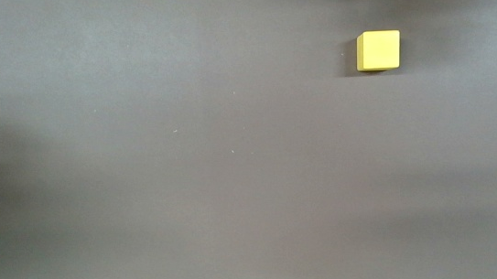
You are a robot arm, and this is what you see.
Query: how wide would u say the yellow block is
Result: Something like 0.057 m.
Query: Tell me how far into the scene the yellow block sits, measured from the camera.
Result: It's roughly 0.484 m from the lens.
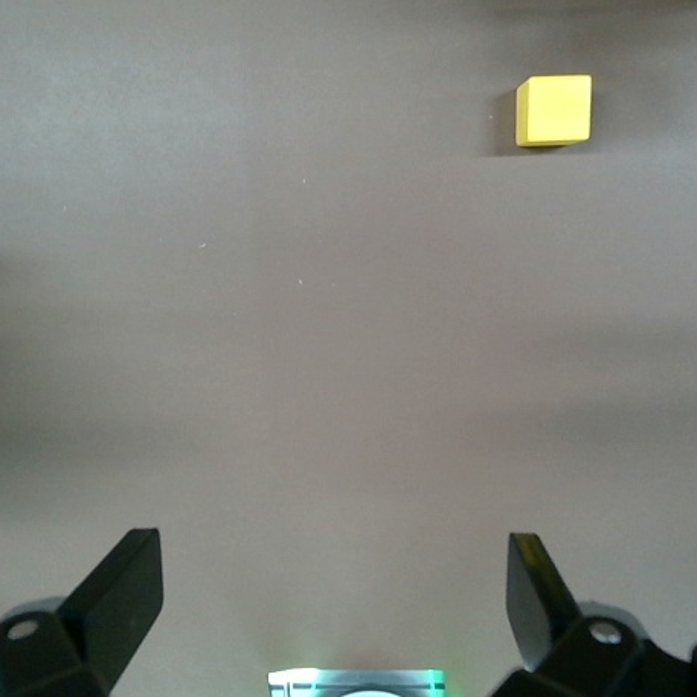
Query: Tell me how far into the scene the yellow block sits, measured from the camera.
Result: It's roughly 0.467 m from the lens.
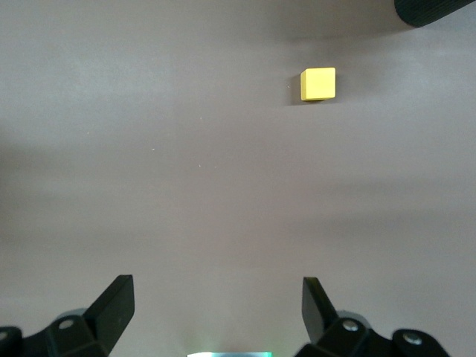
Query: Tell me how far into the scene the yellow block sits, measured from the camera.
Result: It's roughly 0.484 m from the lens.
